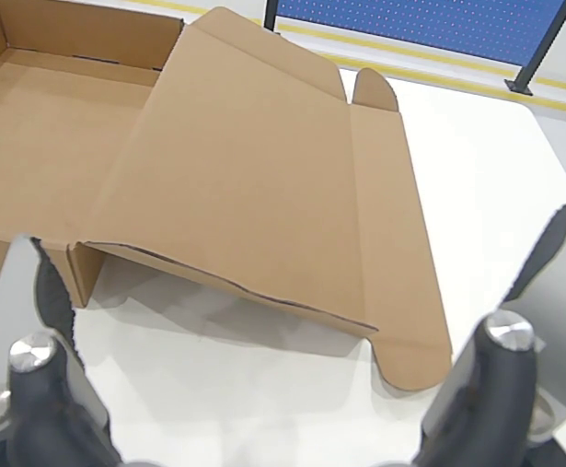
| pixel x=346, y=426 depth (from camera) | 28 centimetres |
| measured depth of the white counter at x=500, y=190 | 47 centimetres |
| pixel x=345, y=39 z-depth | 243 centimetres |
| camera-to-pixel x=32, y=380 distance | 8 centimetres |
